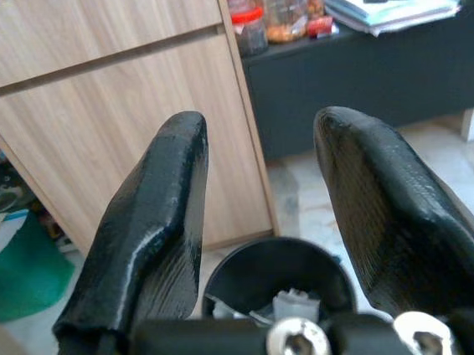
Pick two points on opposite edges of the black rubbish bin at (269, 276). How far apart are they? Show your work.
Real size ~ 27.3 cm
Opposite edges: (210, 277), (347, 276)
Size in pixels = sqrt((347 - 210)**2 + (277 - 276)**2) = 137 px
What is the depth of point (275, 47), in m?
0.928
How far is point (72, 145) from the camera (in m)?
0.790
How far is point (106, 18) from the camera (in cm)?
64.3
